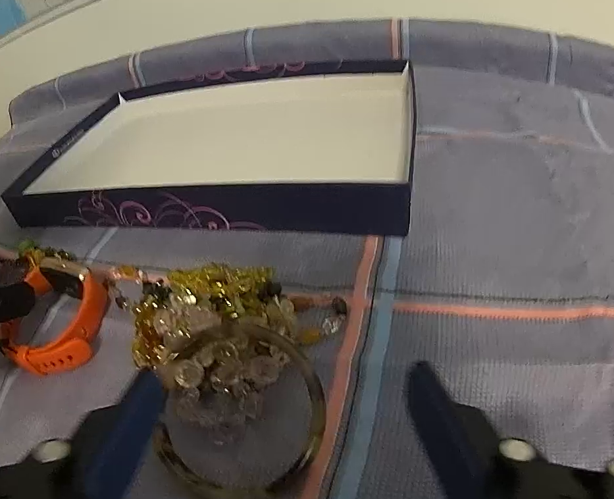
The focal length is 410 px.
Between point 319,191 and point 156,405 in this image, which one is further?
point 319,191

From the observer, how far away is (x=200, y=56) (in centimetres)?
43.5

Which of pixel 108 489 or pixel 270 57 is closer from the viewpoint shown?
pixel 108 489

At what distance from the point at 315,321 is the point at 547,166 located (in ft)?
0.591

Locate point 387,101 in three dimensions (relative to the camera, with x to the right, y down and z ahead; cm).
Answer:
(6.7, -12.0, 30.9)

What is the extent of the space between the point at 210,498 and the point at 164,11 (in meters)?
0.516

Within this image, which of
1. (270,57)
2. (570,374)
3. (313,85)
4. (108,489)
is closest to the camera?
(108,489)

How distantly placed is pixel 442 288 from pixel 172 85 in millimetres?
325

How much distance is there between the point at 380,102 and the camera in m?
0.309

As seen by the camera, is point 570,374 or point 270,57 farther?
point 270,57

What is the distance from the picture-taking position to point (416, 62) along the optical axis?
380mm

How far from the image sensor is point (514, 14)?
0.331m

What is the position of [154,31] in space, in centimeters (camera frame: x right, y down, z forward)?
(-19.3, -28.8, 44.4)

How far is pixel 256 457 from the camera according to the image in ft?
0.407

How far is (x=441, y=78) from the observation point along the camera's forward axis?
0.328m

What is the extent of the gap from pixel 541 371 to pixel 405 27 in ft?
1.187

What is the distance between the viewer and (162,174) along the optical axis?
276mm

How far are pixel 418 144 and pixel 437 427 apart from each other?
210mm

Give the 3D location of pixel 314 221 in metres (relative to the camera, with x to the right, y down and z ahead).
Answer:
(0.004, -0.014, 0.200)

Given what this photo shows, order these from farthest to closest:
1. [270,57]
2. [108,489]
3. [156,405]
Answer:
[270,57], [156,405], [108,489]

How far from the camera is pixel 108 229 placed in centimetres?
24.0

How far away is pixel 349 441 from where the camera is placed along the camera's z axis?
0.408 feet

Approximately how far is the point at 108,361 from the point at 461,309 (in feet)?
0.513
